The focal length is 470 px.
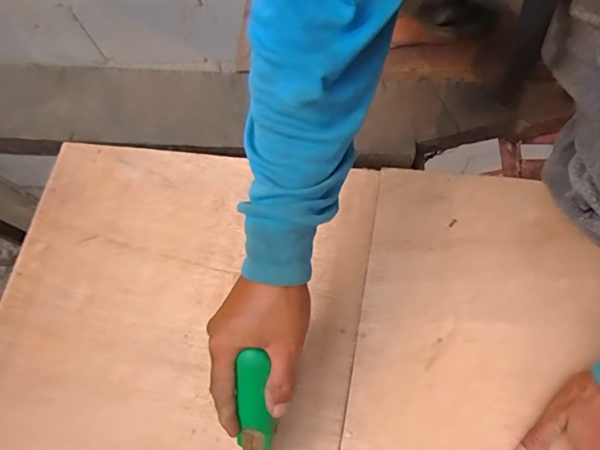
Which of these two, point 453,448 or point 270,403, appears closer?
point 270,403

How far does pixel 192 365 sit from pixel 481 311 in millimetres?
331

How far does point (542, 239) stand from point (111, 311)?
1.704 feet

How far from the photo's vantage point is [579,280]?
0.481 m

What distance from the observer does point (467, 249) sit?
1.715 ft

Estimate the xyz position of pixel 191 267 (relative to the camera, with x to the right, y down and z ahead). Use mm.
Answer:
(-127, 53, 591)

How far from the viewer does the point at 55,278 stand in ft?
2.079

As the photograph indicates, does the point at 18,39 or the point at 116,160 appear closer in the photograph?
the point at 116,160

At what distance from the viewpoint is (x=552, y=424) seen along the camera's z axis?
43.0 cm

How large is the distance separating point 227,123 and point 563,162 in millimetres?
438

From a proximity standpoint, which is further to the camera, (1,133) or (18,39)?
(18,39)

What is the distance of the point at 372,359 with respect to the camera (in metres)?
0.504

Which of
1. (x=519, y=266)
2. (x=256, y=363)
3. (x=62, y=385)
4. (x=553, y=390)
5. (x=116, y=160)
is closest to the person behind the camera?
(x=256, y=363)

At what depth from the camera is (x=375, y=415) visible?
0.482m

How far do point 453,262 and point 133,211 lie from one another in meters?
0.408

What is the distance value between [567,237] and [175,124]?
1.750 ft

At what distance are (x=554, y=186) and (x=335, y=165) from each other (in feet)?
0.944

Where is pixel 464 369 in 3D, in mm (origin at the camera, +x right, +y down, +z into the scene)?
(175, 154, 473)

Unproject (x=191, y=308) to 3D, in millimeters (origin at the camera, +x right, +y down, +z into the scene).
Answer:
(-124, 99, 574)

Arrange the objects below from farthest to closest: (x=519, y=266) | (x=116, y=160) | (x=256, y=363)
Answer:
(x=116, y=160), (x=519, y=266), (x=256, y=363)

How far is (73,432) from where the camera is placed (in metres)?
0.553

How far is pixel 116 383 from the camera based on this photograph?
1.867ft

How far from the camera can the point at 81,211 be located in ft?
2.148
